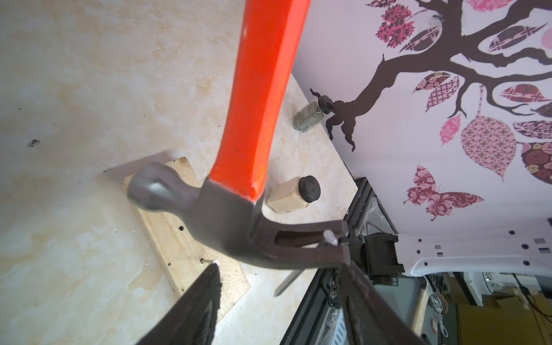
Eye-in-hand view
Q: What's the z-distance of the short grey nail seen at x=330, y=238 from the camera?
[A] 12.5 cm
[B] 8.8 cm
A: [B]
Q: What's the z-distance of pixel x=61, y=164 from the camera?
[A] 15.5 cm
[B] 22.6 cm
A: [B]
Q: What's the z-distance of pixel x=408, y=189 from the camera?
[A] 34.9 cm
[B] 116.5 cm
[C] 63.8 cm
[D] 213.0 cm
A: [C]
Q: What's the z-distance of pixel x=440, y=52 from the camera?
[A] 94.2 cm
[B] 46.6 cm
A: [B]
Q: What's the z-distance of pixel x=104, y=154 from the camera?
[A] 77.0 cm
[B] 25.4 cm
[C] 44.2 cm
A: [B]
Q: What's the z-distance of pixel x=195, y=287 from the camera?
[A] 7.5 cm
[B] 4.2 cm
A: [A]
